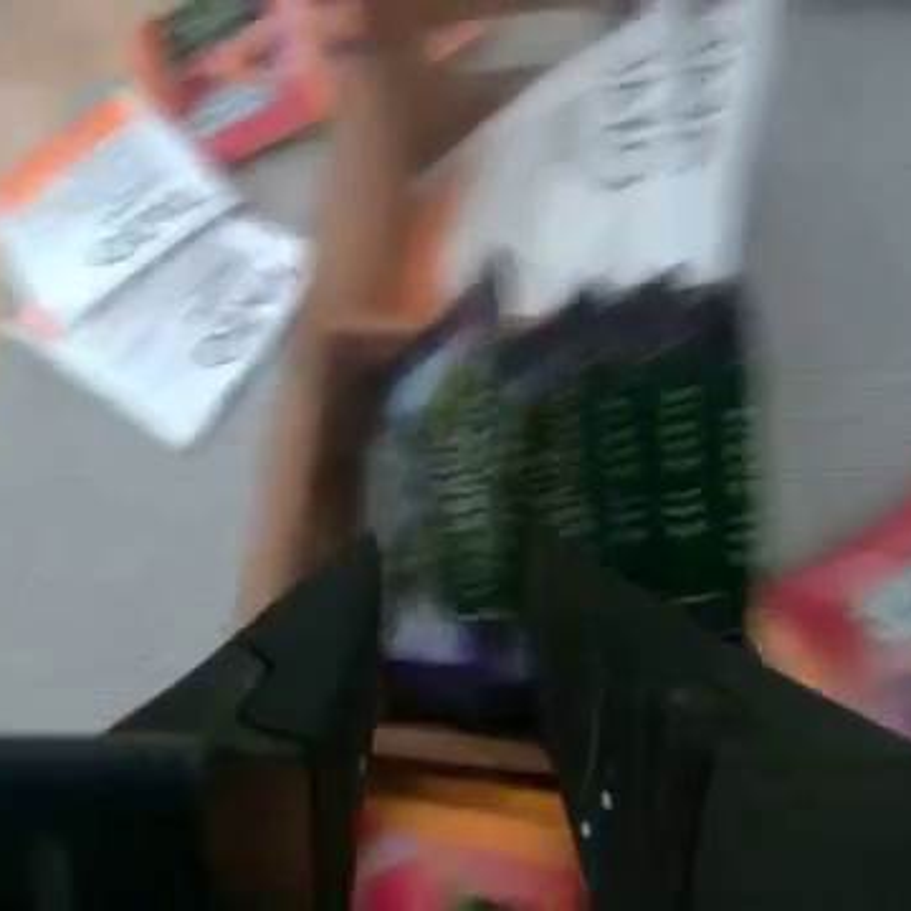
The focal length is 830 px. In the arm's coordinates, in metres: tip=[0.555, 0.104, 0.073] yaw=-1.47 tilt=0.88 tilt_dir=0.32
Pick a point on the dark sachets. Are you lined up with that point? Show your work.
Dark sachets: at (606, 456)
Spot straight below the gripper: (464, 605)
Gap right in the picture ≈ 0.021 m
Gap up in the picture ≈ 0.019 m
Picture right, in the arm's axes = (cos(yaw), sin(yaw)) = (cos(-1.47), sin(-1.47)) = (0.101, -0.995)
Picture up, in the arm's axes = (-sin(yaw), cos(yaw)) = (0.995, 0.101)
Move = gap right * picture right + gap up * picture up = 0.021 * (0.101, -0.995) + 0.019 * (0.995, 0.101) = (0.021, -0.019) m
Target = tip + move = (0.555, 0.104) + (0.021, -0.019) = (0.576, 0.085) m
Distance to move = sqrt(0.021^2 + (-0.019)^2) = 0.028 m
Lined up (within 0.02 m)? 0.028 >= 0.02, so no
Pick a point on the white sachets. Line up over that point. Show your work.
White sachets: at (644, 115)
Spot straight below the gripper: (464, 605)
Gap right in the picture ≈ 0.037 m
Gap up in the picture ≈ 0.089 m
Picture right, in the arm's axes = (cos(yaw), sin(yaw)) = (cos(-1.47), sin(-1.47)) = (0.101, -0.995)
Picture up, in the arm's axes = (-sin(yaw), cos(yaw)) = (0.995, 0.101)
Move = gap right * picture right + gap up * picture up = 0.037 * (0.101, -0.995) + 0.089 * (0.995, 0.101) = (0.092, -0.028) m
Target = tip + move = (0.555, 0.104) + (0.092, -0.028) = (0.647, 0.076) m
Distance to move = sqrt(0.092^2 + (-0.028)^2) = 0.096 m
Lined up before moving (within 0.02 m)? 0.096 >= 0.02, so no
